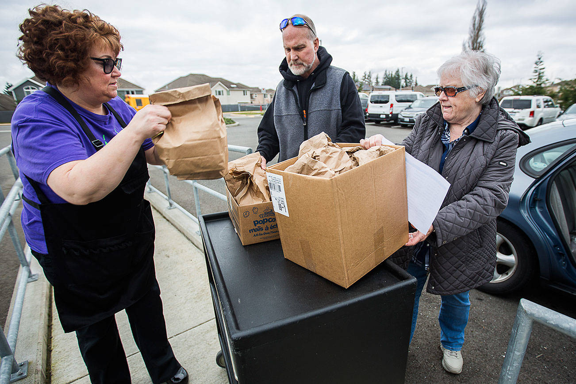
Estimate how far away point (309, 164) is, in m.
1.043
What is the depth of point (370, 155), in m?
1.125
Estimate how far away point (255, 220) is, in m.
1.415
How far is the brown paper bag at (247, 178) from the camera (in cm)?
138.0
